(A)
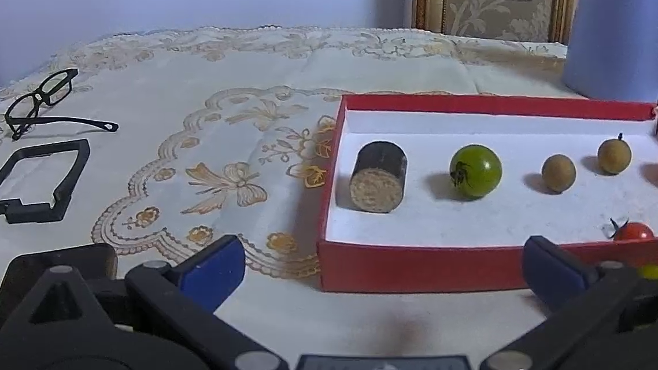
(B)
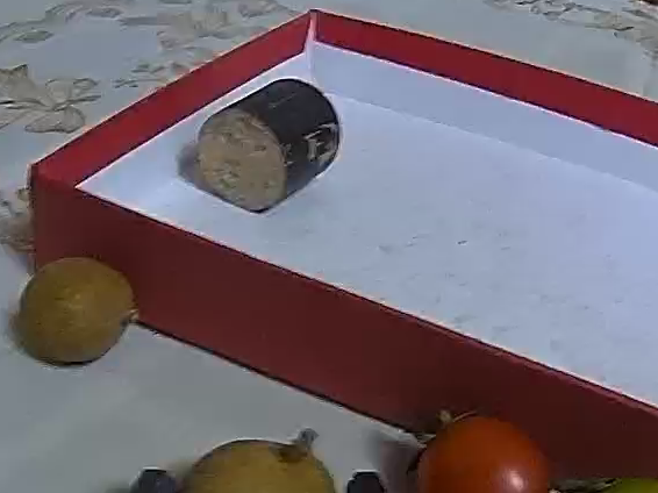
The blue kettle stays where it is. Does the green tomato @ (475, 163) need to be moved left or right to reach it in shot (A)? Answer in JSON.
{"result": "right"}

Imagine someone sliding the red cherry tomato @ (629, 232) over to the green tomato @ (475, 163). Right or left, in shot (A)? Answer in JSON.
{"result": "left"}

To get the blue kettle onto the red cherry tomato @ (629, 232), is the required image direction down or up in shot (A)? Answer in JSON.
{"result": "down"}

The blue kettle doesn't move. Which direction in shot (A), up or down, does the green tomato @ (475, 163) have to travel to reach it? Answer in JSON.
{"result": "up"}

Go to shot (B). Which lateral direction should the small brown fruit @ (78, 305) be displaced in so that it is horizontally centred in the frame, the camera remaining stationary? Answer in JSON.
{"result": "right"}

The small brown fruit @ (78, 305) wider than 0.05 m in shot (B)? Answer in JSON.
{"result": false}

